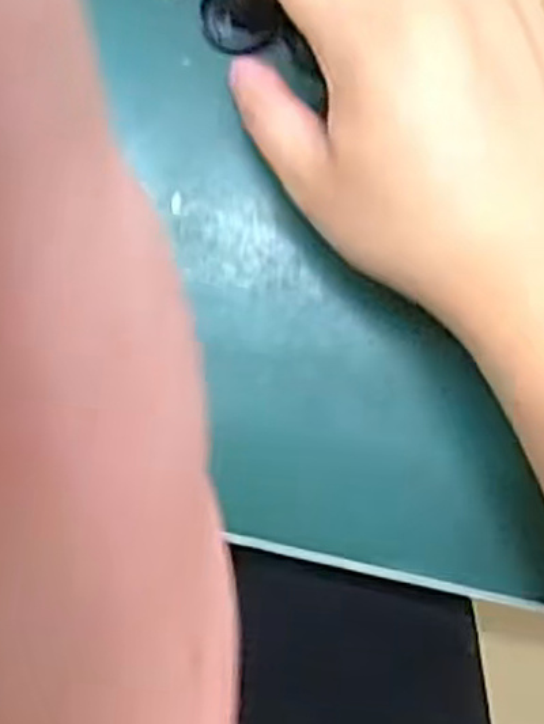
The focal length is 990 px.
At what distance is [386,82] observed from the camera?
256 mm

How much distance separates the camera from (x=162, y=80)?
331 millimetres

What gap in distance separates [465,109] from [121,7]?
13.7 cm

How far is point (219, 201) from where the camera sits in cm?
33.2

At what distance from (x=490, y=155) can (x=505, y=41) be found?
3.5cm

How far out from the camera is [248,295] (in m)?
0.33

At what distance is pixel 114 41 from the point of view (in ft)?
1.07

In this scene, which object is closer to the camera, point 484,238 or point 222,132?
point 484,238

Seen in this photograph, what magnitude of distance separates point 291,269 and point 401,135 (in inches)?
3.31

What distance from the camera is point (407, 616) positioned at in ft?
1.63

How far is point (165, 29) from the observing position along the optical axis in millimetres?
333

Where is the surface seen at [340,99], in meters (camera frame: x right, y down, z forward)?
(0.019, -0.071, 0.265)

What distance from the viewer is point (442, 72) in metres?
0.26

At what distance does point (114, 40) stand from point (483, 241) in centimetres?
14.9

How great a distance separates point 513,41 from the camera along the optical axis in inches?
10.51

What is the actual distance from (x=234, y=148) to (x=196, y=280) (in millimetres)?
47

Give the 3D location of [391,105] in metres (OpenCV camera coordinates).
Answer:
(0.031, -0.068, 0.256)

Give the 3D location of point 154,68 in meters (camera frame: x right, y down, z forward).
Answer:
(-0.040, -0.100, 0.330)

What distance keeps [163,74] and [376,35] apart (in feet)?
0.32

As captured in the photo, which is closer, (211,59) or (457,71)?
(457,71)
